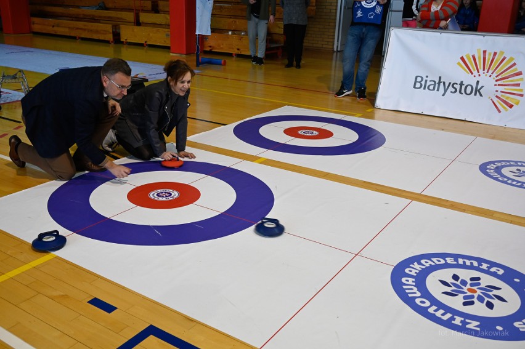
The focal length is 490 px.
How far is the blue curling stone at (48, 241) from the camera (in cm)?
305.5
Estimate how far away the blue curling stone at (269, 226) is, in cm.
333.8
